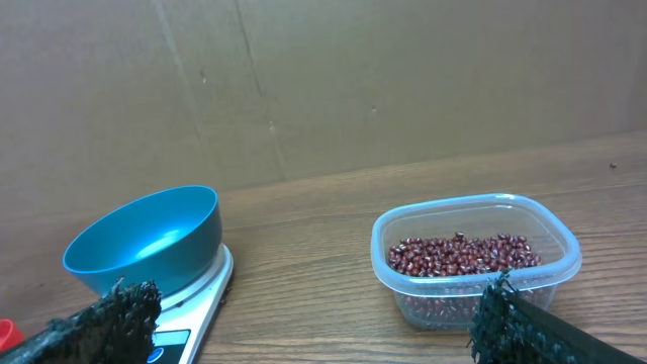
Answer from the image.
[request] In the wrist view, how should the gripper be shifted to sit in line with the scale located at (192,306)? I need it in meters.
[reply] 0.138 metres to the left; 0.196 metres down.
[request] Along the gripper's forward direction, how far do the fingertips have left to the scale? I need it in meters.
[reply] ~0.189 metres.
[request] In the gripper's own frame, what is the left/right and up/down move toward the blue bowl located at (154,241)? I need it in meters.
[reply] 0.227 metres to the left; 0.187 metres down.
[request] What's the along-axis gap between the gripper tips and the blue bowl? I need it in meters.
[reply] ~0.294 metres.
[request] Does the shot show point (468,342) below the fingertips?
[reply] Yes.
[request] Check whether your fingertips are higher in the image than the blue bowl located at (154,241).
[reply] No.
